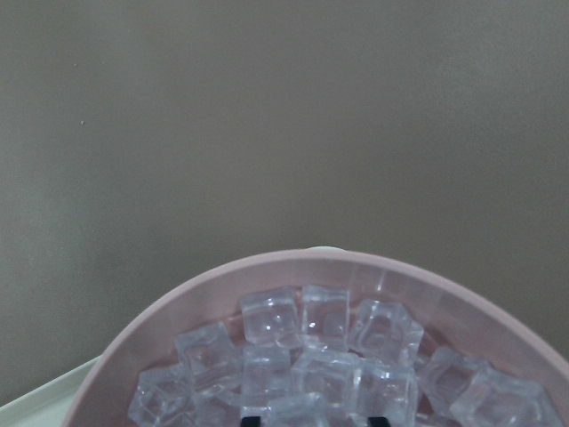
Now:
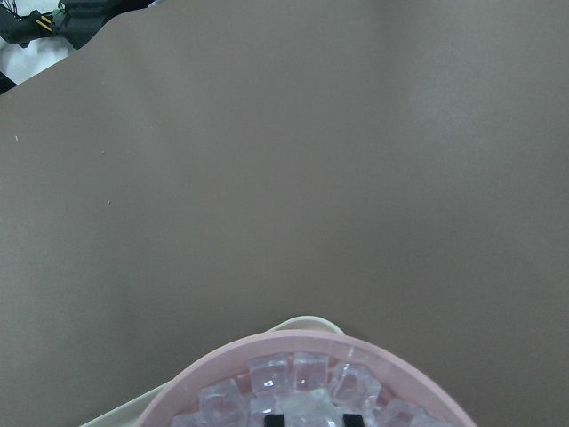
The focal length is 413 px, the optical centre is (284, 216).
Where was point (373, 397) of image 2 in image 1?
[414, 345]
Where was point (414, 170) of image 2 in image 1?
[459, 58]
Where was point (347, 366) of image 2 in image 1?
[376, 304]
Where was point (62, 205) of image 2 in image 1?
[29, 129]
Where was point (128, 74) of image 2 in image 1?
out of view
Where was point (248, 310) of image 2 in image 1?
[246, 242]
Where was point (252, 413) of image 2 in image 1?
[247, 365]
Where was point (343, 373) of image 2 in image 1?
[371, 314]
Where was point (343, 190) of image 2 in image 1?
[365, 90]
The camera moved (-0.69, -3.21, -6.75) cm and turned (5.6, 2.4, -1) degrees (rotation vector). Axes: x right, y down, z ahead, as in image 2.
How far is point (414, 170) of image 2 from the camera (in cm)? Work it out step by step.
Same point in image 1: (459, 58)
Lens distortion: small
Corrected for the turn = (459, 58) rotated by (-5.6, -2.4, 1) degrees = (436, 108)
Parallax in y = 108 - 170 = -62 px
Pixels from centre = 108 - 216 = -108 px
Depth = (focal length * move down - pixels from centre * move ahead) / parallax = (413 * (-3.21) - (-108) * (-6.75)) / (-62) = (-1325.73 - 729) / (-62) = -2054.73 / (-62) = 33.1 cm
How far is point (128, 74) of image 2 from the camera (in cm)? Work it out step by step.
Same point in image 1: out of view, so can't triangulate
Depth ≈ 44.3 cm
